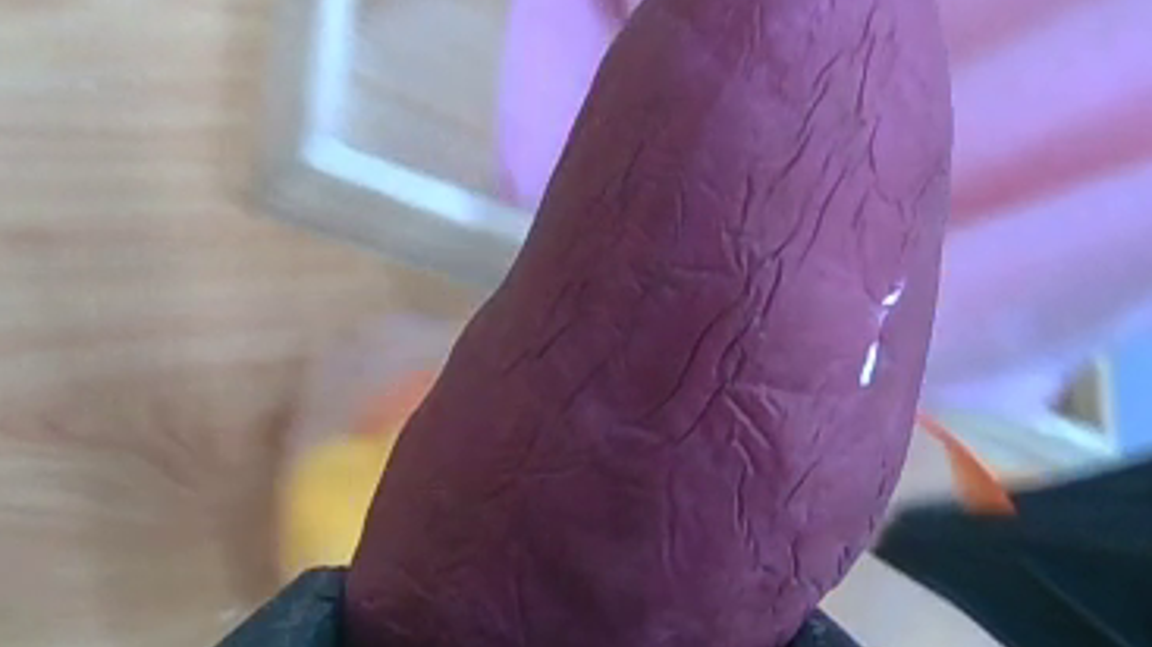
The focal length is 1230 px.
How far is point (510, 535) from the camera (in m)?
0.121
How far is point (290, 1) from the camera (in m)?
0.496
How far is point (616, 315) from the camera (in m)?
0.117
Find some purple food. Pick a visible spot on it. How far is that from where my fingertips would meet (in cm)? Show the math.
Where the fingertips would meet: at (562, 610), depth ≈ 14.9 cm
Purple food: at (676, 381), depth ≈ 11.6 cm
Forward = object depth - fingertip depth = 11.6 - 14.9 = -3.3 cm
Right of the fingertips ≈ 1.1 cm
Down from the fingertips ≈ -2.6 cm
Distance = √(forward² + right² + down²) = √((-3.3)² + 1.1² + (-2.6)²) = 4.3 cm
